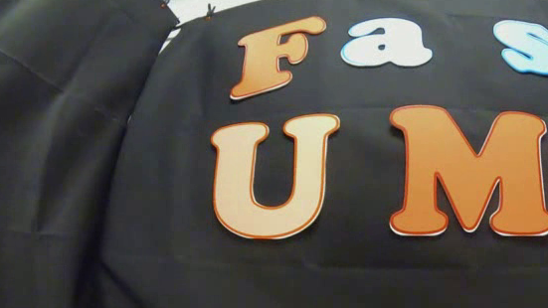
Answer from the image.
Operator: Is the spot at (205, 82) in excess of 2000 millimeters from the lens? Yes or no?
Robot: No.
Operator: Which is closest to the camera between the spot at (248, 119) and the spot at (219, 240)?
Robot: The spot at (219, 240).
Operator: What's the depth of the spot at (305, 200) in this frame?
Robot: 676 millimeters.
